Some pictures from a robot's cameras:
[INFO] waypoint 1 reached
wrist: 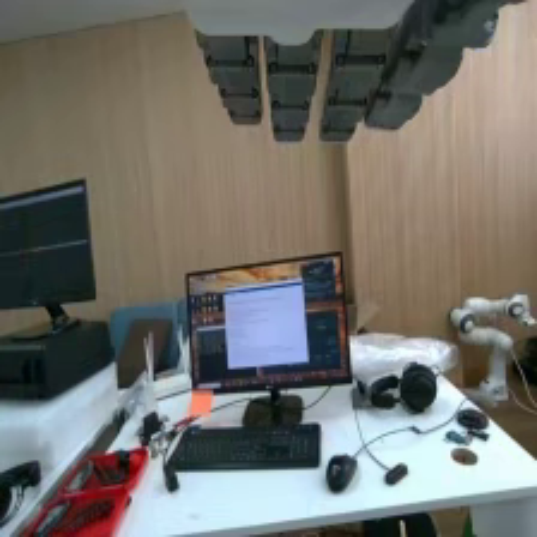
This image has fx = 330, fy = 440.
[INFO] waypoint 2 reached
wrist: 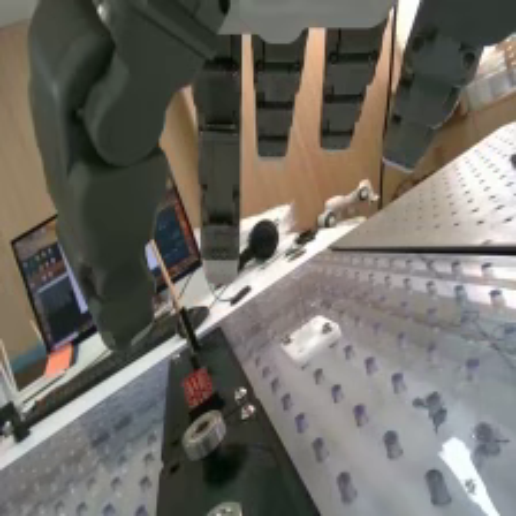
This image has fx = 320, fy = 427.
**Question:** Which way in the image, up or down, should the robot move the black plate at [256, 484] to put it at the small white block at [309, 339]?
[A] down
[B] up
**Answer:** [B]

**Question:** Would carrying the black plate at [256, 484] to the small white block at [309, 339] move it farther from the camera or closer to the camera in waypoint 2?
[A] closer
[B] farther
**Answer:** [B]

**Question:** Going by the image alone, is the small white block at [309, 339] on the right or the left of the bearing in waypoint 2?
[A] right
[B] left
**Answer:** [A]

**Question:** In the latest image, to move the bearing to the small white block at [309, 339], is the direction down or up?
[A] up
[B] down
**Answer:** [A]

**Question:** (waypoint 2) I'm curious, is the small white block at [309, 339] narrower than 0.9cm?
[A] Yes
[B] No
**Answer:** [B]

